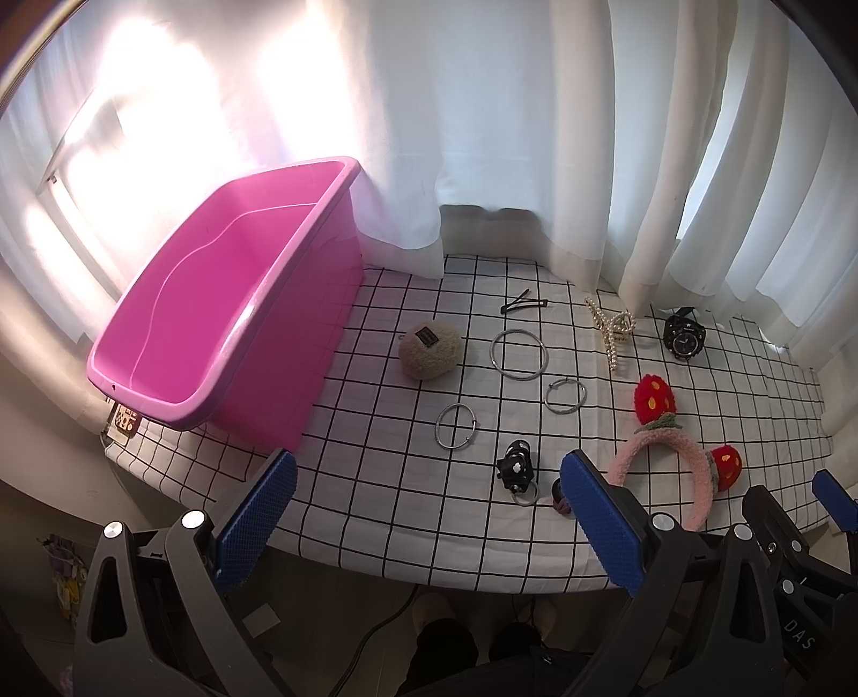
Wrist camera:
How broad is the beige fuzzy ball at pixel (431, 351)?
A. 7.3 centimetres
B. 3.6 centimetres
A.
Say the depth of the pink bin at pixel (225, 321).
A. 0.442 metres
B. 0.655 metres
A.
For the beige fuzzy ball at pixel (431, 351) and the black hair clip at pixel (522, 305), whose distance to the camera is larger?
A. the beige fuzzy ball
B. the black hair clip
B.
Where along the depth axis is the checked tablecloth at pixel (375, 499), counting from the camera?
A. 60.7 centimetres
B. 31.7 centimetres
B.
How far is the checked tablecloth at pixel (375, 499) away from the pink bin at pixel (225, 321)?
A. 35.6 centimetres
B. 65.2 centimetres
A.
